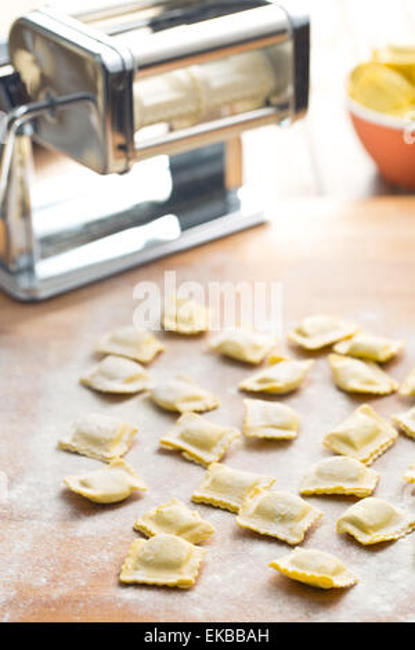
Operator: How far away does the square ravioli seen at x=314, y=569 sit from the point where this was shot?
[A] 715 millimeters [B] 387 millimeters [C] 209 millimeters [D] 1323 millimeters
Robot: A
